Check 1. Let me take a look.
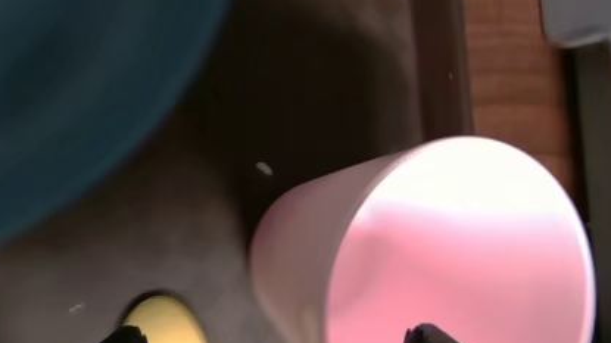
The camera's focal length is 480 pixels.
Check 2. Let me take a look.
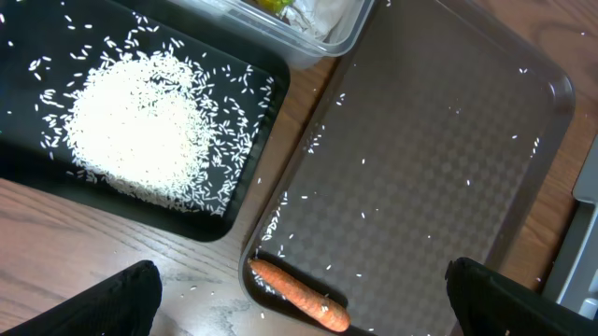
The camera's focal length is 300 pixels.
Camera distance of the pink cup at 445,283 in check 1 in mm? About 154 millimeters from the camera.
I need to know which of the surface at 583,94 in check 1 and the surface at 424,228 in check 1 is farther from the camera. The surface at 583,94 in check 1 is further away.
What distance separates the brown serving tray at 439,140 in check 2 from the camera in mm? 362 millimeters, roughly.
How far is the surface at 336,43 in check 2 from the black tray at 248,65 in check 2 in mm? I get 115 millimeters.
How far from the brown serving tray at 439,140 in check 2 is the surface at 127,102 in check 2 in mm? It's about 342 millimeters.
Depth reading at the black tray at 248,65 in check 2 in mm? Roughly 311 millimeters.
